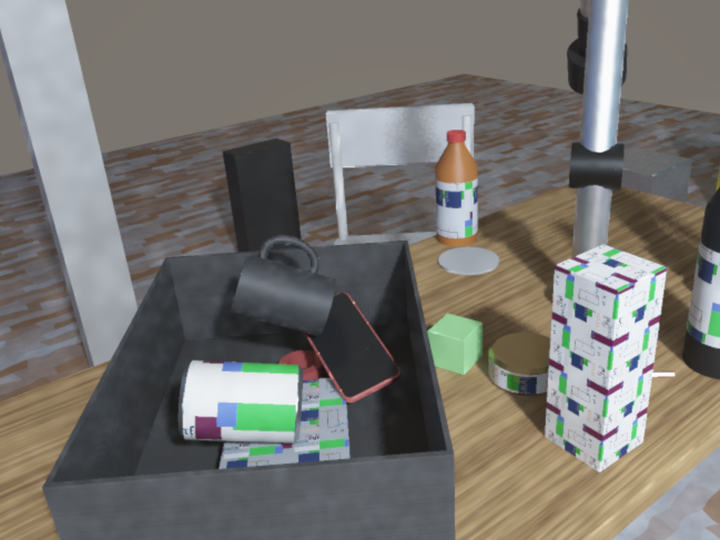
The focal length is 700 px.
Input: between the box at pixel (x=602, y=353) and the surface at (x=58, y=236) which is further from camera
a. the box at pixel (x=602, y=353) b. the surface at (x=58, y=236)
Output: b
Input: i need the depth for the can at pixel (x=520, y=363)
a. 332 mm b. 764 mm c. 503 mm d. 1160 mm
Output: b
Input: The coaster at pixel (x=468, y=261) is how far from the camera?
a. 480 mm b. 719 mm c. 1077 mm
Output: c
